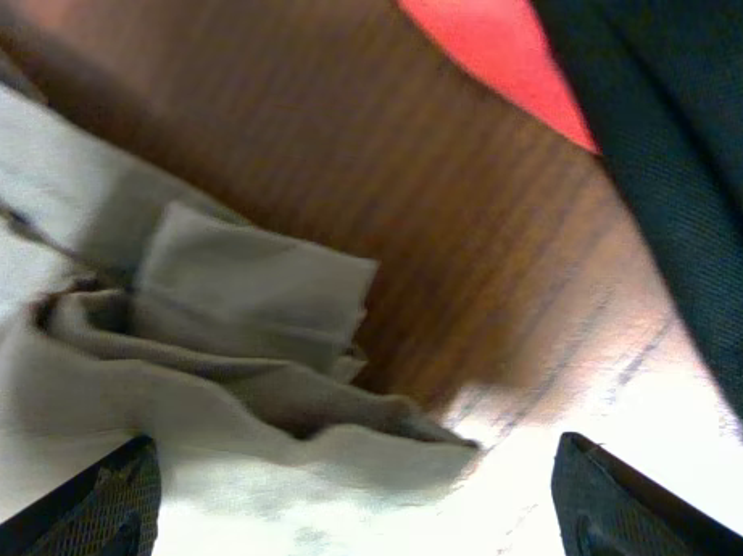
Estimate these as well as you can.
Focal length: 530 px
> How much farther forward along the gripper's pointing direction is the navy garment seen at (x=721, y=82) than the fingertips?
Around 2.2 centimeters.
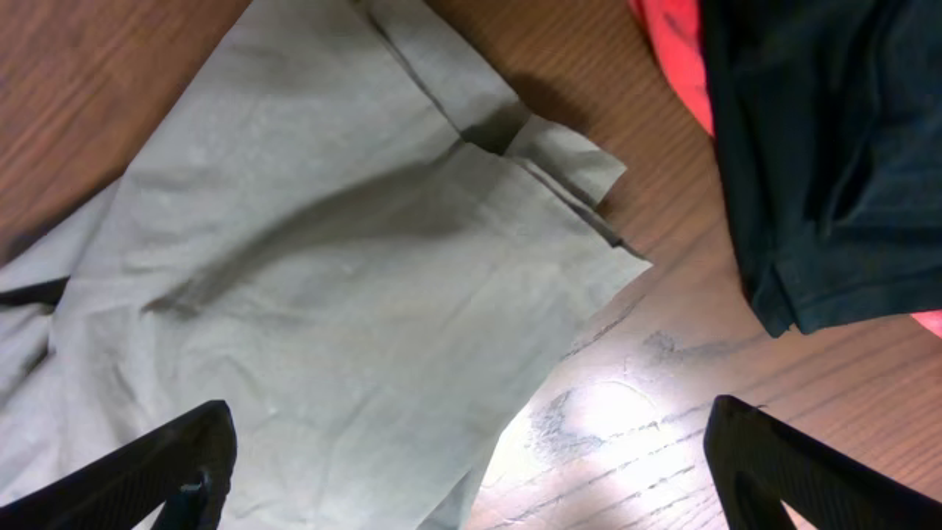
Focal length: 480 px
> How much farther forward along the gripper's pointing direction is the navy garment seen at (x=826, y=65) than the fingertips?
Around 12.8 centimeters.
